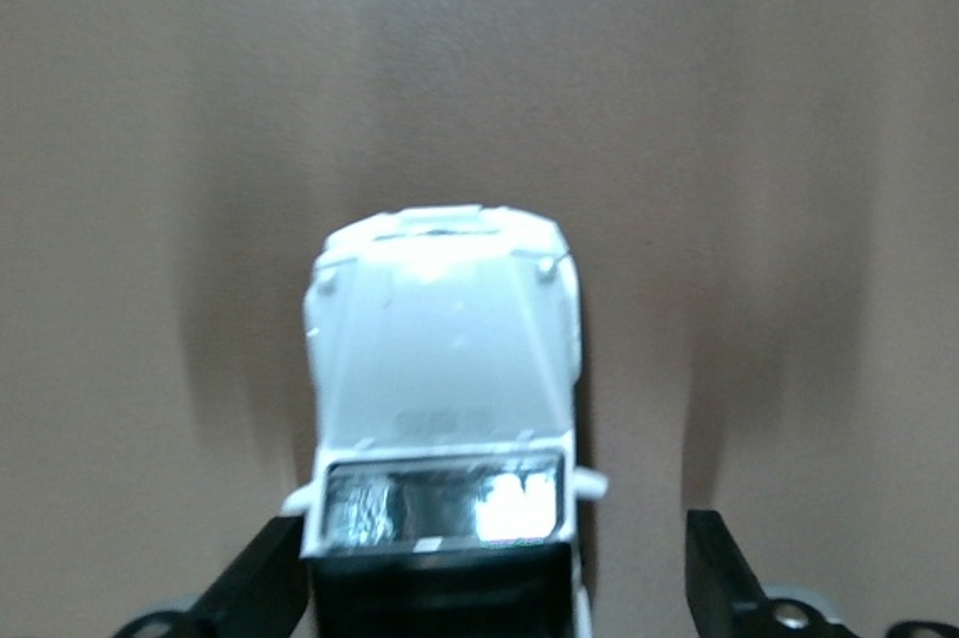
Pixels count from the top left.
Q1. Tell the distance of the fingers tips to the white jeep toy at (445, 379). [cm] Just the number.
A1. 5.8

